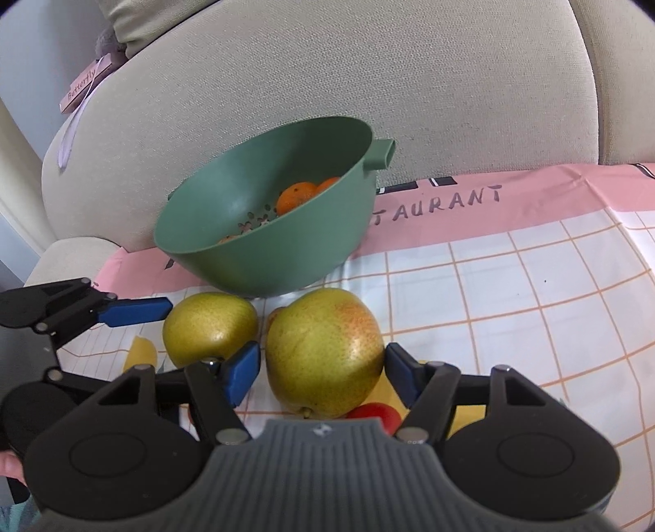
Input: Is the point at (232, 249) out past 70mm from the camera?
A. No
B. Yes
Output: B
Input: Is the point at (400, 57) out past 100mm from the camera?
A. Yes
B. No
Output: A
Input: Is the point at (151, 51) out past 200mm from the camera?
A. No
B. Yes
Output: B
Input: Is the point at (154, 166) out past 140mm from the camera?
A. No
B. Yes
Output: B
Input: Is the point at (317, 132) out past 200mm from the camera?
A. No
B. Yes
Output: B
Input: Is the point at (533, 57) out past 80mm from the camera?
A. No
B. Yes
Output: B
